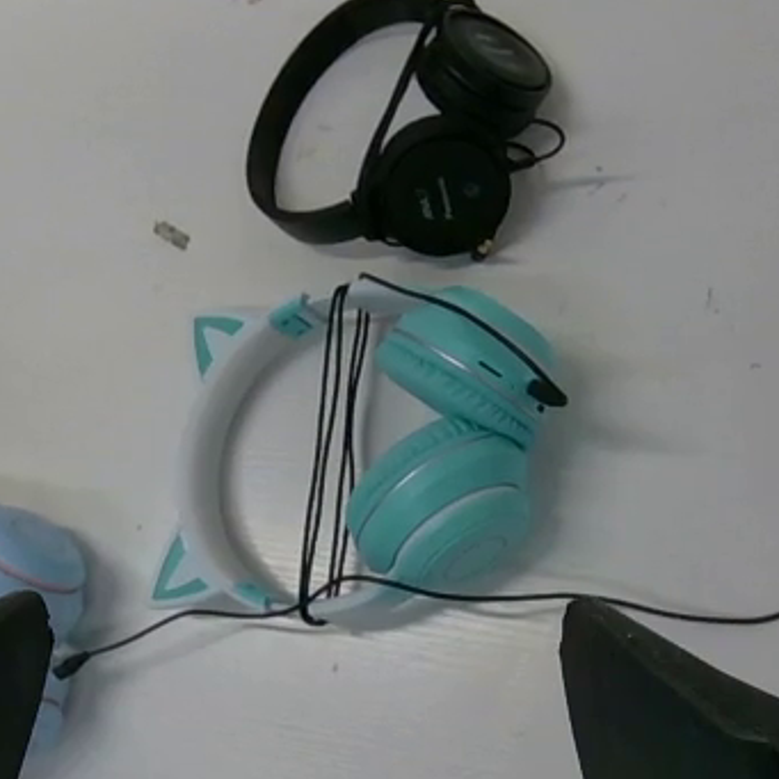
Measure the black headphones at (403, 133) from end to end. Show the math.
Physical size ≈ 14.3 cm
Opposite edges: (328, 243), (486, 14)
Size in pixels = sqrt((486 - 328)^2 + (243 - 14)^2) = 278 px
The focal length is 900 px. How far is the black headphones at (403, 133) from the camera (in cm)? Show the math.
Depth = focal length * physical size / size in pixels = 900 * 14.3 / 278 = 46.3 cm
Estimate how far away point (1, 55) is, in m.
0.66
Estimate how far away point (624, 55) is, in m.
0.47
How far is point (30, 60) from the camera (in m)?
0.65
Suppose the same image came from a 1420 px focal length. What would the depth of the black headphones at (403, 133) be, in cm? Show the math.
Depth = focal length * physical size / size in pixels = 1420 * 14.3 / 278 = 73.0 cm
